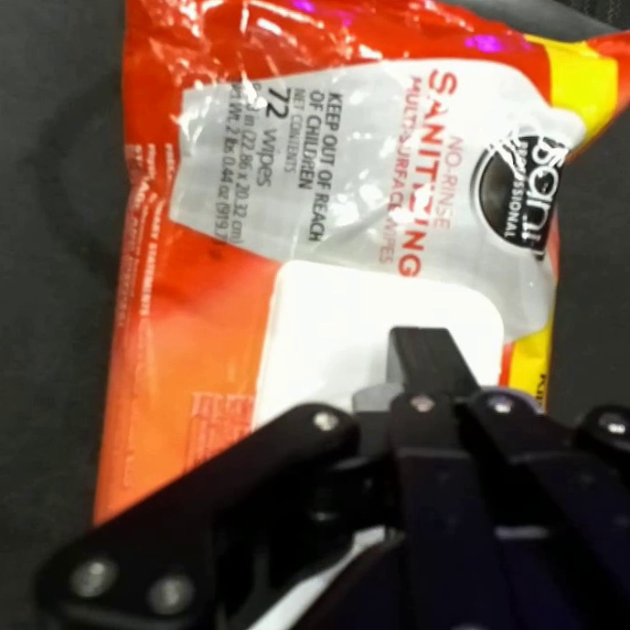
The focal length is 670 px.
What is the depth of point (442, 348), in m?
0.153
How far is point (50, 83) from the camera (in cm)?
20.4
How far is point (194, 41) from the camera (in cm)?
17.7
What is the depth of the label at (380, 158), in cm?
17.9
